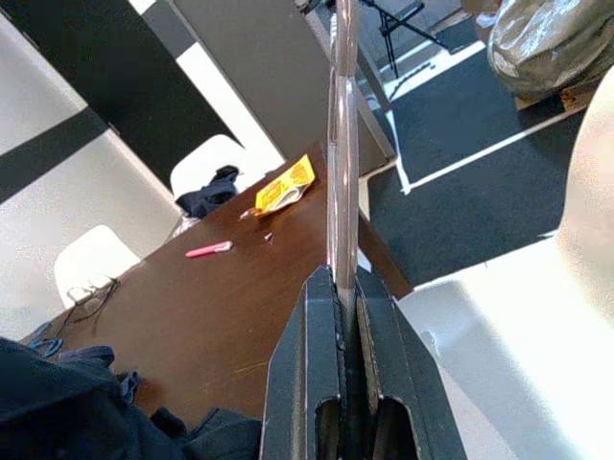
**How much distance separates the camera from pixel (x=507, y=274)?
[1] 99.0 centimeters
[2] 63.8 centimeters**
2

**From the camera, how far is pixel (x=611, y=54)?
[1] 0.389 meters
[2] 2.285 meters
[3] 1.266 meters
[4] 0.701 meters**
3

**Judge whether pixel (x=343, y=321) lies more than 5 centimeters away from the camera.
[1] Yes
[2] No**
1

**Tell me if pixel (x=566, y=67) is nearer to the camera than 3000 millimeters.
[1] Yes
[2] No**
1

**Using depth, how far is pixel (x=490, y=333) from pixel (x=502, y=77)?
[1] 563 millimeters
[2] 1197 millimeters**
2

